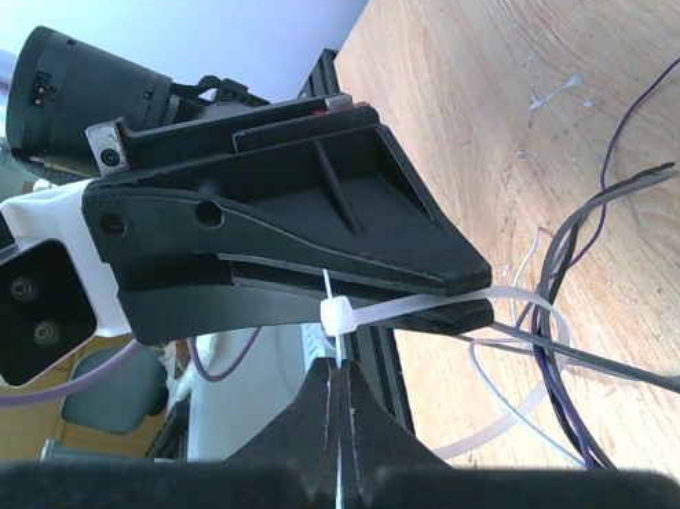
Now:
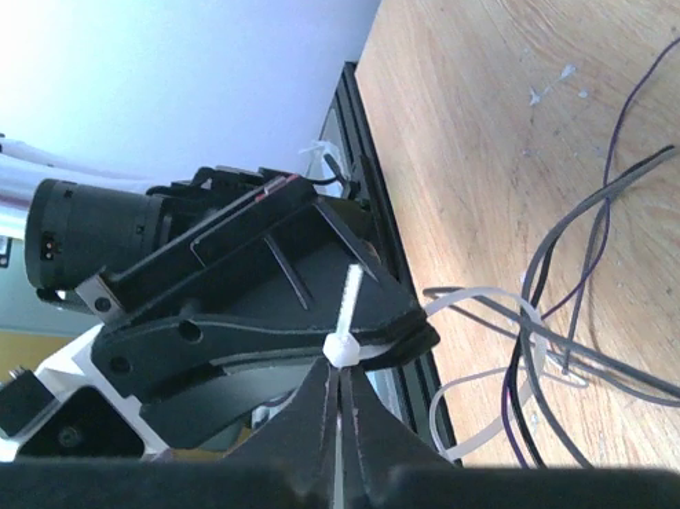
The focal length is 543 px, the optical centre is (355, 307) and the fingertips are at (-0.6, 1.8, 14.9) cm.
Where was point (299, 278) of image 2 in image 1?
[345, 200]
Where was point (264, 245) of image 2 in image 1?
[312, 152]
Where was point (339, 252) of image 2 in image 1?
[387, 187]
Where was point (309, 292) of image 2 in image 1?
[355, 217]
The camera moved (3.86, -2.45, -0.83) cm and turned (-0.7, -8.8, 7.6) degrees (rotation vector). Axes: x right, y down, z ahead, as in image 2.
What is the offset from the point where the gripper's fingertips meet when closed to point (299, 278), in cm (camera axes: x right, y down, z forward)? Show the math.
Same point in image 1: (345, 200)
Lens distortion: small
Corrected for the turn = (345, 200) rotated by (0.7, 8.8, -7.6) degrees = (414, 189)
Disparity in x = 414 − 299 = 115 px
Pixels from centre = 414 − 355 = 59 px
Depth = (focal length × move right − pixels from centre × move ahead) / disparity = (543 × 3.86 − 59 × (-0.83)) / 115 = (2095.98 − (-48.97)) / 115 = 2144.95 / 115 = 18.7 cm
Right of the camera = (x − centre x) × depth / focal length = (299 − 355) × 18.7 / 543 = -1.9 cm
Down from the camera = (y − centre y) × depth / focal length = (278 − 307) × 18.7 / 543 = -1.0 cm
From the fingertips = (right, down, depth) − fingertips = (-1.9, -1.0, 18.7) − (-0.6, 1.8, 14.9) = (-1.3, -2.8, 3.8) cm
Between the fingers? no
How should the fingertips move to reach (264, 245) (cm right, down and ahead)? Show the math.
Same point in image 1: (312, 152)
Lens distortion: small
Corrected for the turn = (312, 152) rotated by (0.7, 8.8, -7.6) degrees = (375, 147)
Disparity in x = 375 − 264 = 111 px
Pixels from centre = 375 − 355 = 20 px
Depth = (focal length × move right − pixels from centre × move ahead) / disparity = (543 × 3.86 − 20 × (-0.83)) / 111 = (2095.98 − (-16.6)) / 111 = 2112.58 / 111 = 19.0 cm
Right of the camera = (x − centre x) × depth / focal length = (264 − 355) × 19.0 / 543 = -3.2 cm
Down from the camera = (y − centre y) × depth / focal length = (245 − 307) × 19.0 / 543 = -2.2 cm
From the fingertips = (right, down, depth) − fingertips = (-3.2, -2.2, 19.0) − (-0.6, 1.8, 14.9) = (-2.6, -4.0, 4.1) cm
Between the fingers? no
